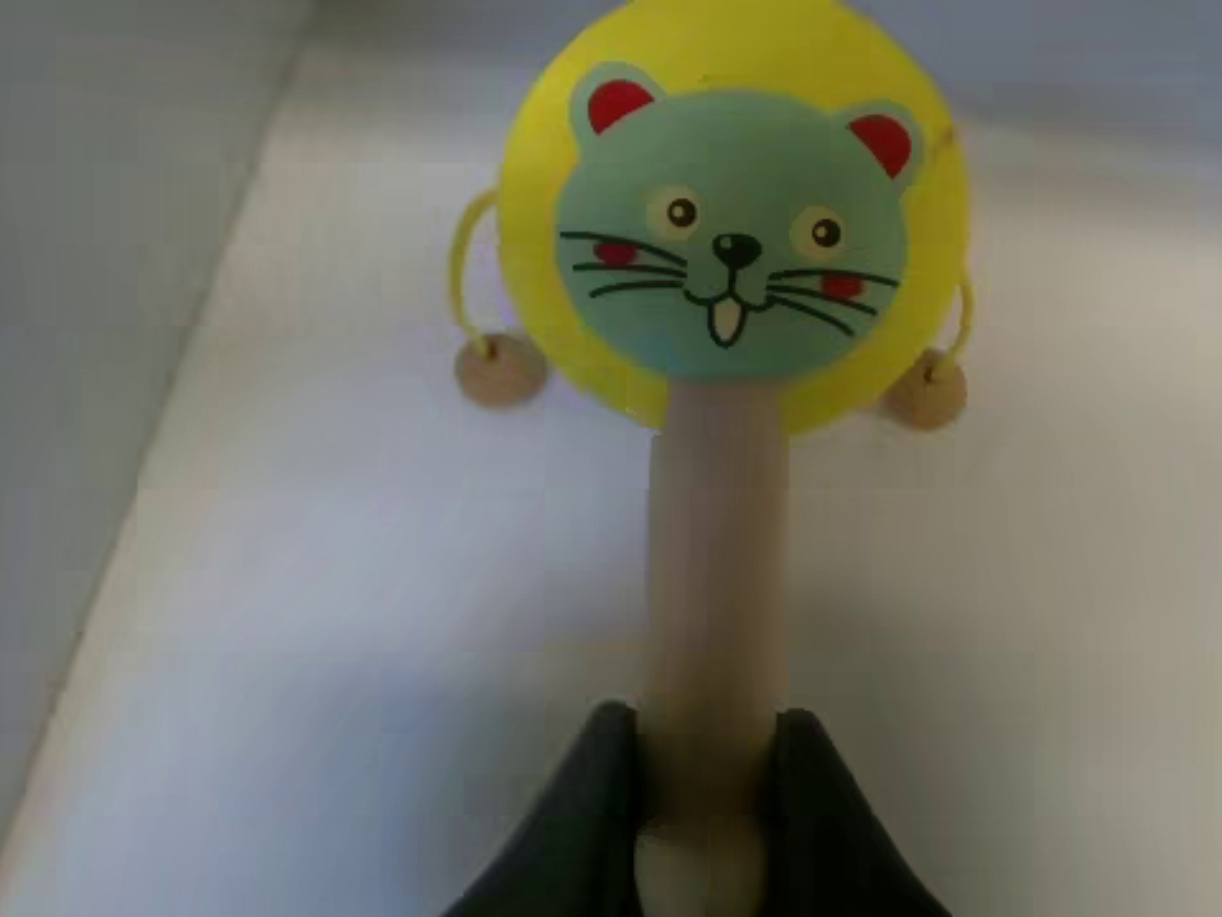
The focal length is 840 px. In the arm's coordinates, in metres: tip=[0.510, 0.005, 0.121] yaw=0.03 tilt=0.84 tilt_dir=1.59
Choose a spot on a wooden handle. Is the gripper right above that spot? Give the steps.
Wooden handle: at (714, 574)
Spot straight below the gripper: (706, 722)
Error right in the image ≈ 0.000 m
Error up in the image ≈ 0.015 m
Image right, in the arm's axes = (cos(yaw), sin(yaw)) = (cos(0.03), sin(0.03)) = (1.000, 0.030)
Image up, in the arm's axes = (-sin(yaw), cos(yaw)) = (-0.030, 1.000)
Move = error right × image right + error up × image up = 0.000 × (1.000, 0.030) + 0.015 × (-0.030, 1.000) = (0.000, 0.015) m
New position = tip + move = (0.510, 0.005) + (0.000, 0.015) = (0.510, 0.020) m
Distance to move = √(0.000² + 0.015²) = 0.015 m
Lined up (within 0.02 m)? 0.015 < 0.02, so yes
